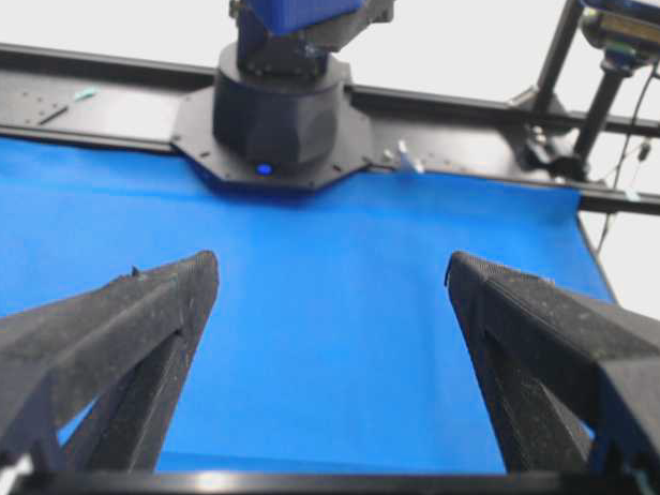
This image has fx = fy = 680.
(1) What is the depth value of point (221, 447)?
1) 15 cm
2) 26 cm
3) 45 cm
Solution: 3) 45 cm
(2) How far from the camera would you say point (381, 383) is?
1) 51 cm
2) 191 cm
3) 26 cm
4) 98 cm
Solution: 1) 51 cm
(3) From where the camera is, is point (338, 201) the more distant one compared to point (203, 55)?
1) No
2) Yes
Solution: 1) No
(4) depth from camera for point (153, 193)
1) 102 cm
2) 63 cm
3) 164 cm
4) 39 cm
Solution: 2) 63 cm
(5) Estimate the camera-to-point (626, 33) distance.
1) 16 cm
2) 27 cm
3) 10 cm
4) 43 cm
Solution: 4) 43 cm
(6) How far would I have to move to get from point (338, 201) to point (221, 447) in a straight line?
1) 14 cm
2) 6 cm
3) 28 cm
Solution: 3) 28 cm
